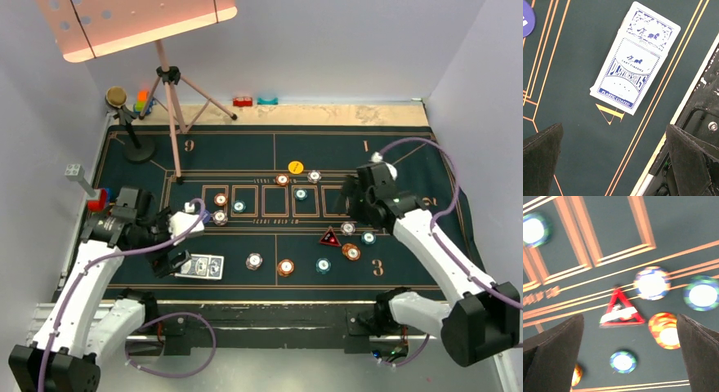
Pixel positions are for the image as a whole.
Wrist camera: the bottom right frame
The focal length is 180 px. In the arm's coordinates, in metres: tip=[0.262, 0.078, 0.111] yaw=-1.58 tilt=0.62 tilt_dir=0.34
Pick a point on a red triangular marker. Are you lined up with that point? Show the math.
Red triangular marker: at (622, 310)
Spot straight below the gripper: (646, 299)
Offset right in the picture ≈ -0.035 m
Offset up in the picture ≈ -0.017 m
Picture right, in the arm's axes = (cos(yaw), sin(yaw)) = (cos(-1.58), sin(-1.58)) = (-0.009, -1.000)
Picture up, in the arm's axes = (-sin(yaw), cos(yaw)) = (1.000, -0.009)
Move = offset right × picture right + offset up × picture up = -0.035 × (-0.009, -1.000) + (-0.017) × (1.000, -0.009) = (-0.017, 0.035) m
Target = tip + move = (0.262, 0.078) + (-0.017, 0.035) = (0.245, 0.113) m
Distance to move = √((-0.017)² + 0.035²) = 0.039 m
Lined up (within 0.02 m)? 0.039 ≥ 0.02, so no
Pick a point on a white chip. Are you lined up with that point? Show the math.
White chip: at (651, 283)
Spot straight below the gripper: (646, 299)
Offset right in the picture ≈ 0.008 m
Offset up in the picture ≈ 0.025 m
Picture right, in the arm's axes = (cos(yaw), sin(yaw)) = (cos(-1.58), sin(-1.58)) = (-0.009, -1.000)
Picture up, in the arm's axes = (-sin(yaw), cos(yaw)) = (1.000, -0.009)
Move = offset right × picture right + offset up × picture up = 0.008 × (-0.009, -1.000) + 0.025 × (1.000, -0.009) = (0.025, -0.008) m
Target = tip + move = (0.262, 0.078) + (0.025, -0.008) = (0.287, 0.070) m
Distance to move = √(0.025² + (-0.008)²) = 0.026 m
Lined up (within 0.02 m)? 0.026 ≥ 0.02, so no
